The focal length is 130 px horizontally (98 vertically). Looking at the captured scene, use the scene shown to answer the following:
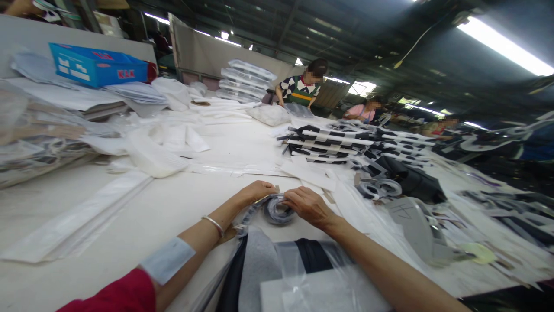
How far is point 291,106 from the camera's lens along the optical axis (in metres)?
1.445

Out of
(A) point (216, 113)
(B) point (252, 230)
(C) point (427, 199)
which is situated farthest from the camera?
(A) point (216, 113)

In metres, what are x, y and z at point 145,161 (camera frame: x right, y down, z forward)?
(-0.346, 0.039, 0.359)

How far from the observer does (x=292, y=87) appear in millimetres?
1362

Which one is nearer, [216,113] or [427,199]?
[427,199]

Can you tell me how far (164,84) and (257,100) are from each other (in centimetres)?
63.4

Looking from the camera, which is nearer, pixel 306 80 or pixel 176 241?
pixel 176 241

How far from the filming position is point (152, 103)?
603 millimetres

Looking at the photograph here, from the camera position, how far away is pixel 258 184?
1.208ft

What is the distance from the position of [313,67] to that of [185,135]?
1236mm

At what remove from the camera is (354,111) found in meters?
1.965

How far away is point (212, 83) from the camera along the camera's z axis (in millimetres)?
1808

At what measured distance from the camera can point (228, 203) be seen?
0.293 metres

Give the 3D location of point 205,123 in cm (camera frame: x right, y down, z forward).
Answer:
(-33.9, -17.8, 66.7)

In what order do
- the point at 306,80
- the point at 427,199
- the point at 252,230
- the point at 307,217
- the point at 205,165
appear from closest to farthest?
the point at 252,230, the point at 307,217, the point at 205,165, the point at 427,199, the point at 306,80

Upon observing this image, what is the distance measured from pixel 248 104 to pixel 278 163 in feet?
2.604

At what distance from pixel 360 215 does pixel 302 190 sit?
0.271 metres

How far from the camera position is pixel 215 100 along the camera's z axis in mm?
946

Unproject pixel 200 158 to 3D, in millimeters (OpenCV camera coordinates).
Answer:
(-264, 36, 486)

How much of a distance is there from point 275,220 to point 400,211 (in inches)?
18.86

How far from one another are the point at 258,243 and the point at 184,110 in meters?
0.900

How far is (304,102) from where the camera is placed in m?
1.498
